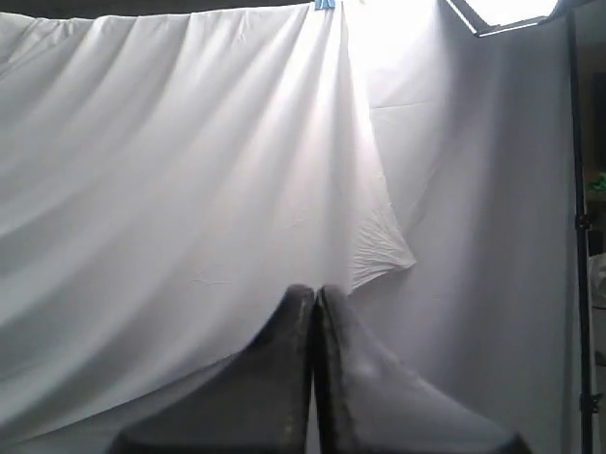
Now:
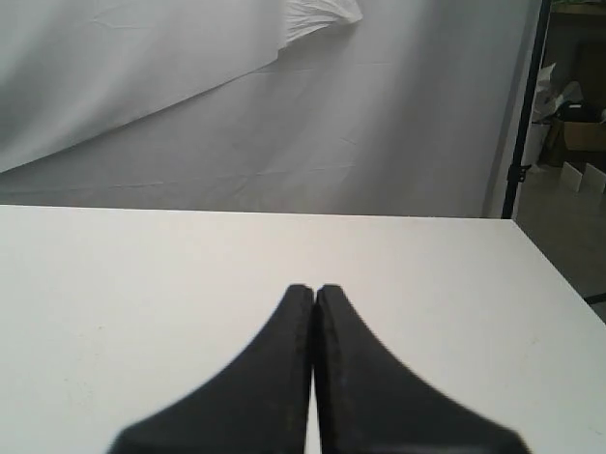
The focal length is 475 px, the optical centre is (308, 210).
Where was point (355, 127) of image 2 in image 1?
[419, 359]
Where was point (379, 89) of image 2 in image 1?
[438, 323]
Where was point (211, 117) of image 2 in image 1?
hidden
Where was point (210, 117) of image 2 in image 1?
hidden
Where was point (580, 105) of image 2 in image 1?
out of view
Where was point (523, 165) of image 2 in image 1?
[594, 394]
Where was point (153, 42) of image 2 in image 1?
[240, 294]
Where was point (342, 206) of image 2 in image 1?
hidden
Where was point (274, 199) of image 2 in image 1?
hidden
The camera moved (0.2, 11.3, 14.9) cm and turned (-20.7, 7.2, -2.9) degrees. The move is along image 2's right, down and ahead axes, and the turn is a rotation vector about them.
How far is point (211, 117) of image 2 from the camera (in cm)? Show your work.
Match in image 1: hidden, so can't triangulate
Estimated depth ~ 100.4 cm
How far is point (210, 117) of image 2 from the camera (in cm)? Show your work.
Match in image 1: hidden, so can't triangulate
Estimated depth ~ 100.4 cm
